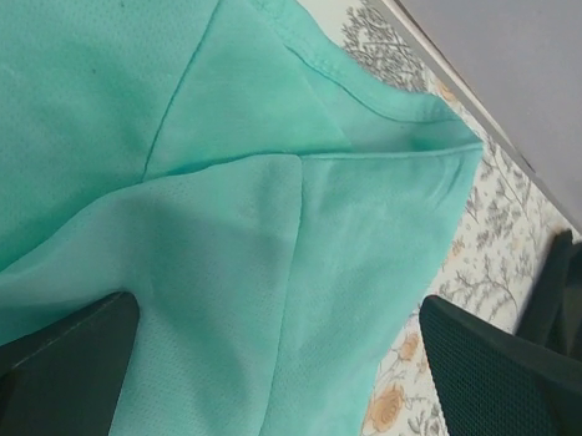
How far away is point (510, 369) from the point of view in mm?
89

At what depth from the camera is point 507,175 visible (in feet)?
1.11

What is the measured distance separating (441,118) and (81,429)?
20.1cm

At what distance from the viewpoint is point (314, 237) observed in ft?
0.62

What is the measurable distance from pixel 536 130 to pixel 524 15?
11.8cm

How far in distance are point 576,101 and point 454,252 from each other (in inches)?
4.18

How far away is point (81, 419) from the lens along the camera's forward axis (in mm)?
106

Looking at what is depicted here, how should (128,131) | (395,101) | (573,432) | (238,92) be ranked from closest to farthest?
(573,432)
(128,131)
(238,92)
(395,101)

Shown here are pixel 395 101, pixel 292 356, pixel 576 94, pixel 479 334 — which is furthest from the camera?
pixel 576 94

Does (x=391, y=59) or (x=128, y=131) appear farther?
(x=391, y=59)

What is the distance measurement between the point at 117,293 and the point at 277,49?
0.09 m

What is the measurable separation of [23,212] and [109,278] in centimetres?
2.8

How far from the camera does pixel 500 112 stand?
1.002 ft

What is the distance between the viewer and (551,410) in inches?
2.96

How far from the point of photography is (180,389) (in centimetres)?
15.5

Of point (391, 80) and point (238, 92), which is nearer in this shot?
point (238, 92)

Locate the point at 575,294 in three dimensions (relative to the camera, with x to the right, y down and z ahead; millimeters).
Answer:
(250, 68, 430)

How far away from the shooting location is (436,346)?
13.1cm

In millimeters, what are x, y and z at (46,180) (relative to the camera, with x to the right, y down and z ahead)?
(-63, -10, 125)

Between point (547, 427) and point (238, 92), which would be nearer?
point (547, 427)

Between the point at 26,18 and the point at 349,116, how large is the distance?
122 millimetres

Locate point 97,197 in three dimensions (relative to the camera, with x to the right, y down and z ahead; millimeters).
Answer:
(-54, -6, 135)

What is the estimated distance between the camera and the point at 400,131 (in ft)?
0.73
